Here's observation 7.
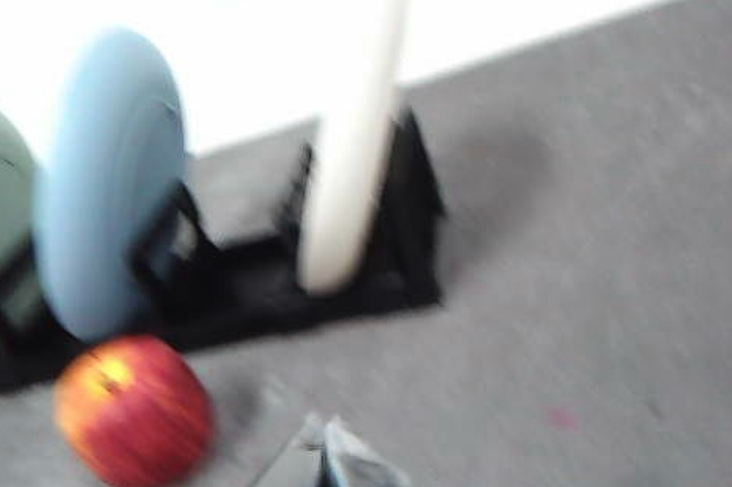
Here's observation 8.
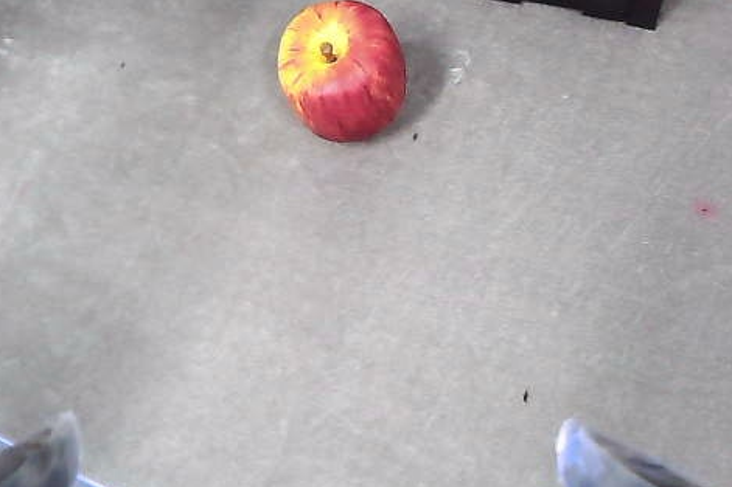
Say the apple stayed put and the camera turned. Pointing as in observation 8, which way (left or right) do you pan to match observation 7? right
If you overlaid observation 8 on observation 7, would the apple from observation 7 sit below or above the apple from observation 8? below
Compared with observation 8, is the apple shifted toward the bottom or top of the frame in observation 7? bottom
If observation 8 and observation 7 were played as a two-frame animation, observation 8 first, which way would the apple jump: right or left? left
